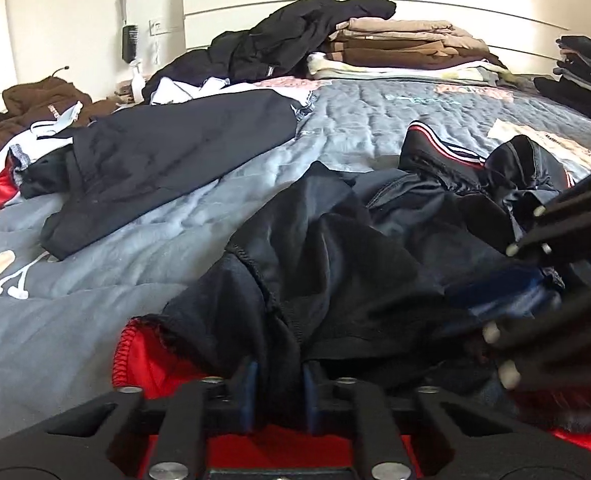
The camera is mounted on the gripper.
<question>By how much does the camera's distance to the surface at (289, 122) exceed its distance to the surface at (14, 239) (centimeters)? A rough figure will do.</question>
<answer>Approx. 19cm.</answer>
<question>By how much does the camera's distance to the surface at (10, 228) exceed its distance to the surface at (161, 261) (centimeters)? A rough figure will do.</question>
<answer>Approx. 8cm.</answer>
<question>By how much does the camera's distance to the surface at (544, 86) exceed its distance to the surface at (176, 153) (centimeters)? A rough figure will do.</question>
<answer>Approx. 65cm.</answer>
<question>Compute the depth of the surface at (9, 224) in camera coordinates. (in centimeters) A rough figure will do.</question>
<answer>Approx. 34cm.</answer>
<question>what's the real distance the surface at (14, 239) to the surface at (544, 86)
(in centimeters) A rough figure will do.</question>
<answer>Approx. 147cm.</answer>
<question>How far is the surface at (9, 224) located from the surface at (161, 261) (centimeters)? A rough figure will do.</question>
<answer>Approx. 24cm.</answer>
